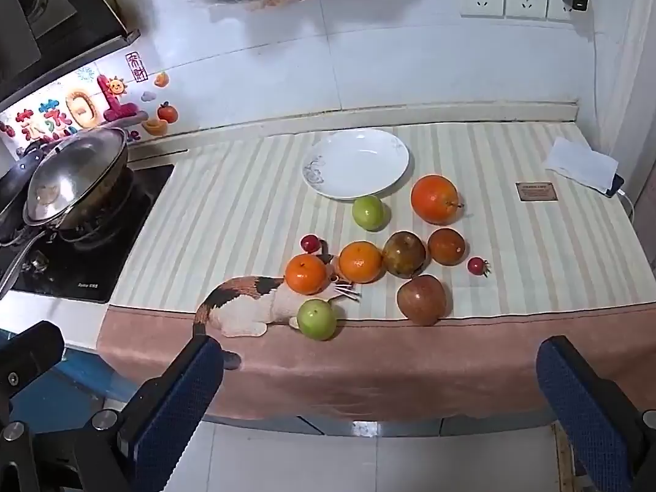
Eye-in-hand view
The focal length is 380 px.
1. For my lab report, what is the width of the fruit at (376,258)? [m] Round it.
Close to 0.07 m.
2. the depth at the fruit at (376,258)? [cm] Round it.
The camera is 55 cm from the fruit at (376,258).
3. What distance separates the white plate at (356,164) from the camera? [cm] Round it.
74 cm from the camera.
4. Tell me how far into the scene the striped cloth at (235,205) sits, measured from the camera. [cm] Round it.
Close to 71 cm.
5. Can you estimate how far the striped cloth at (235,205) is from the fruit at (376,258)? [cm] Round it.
I'd say 33 cm.
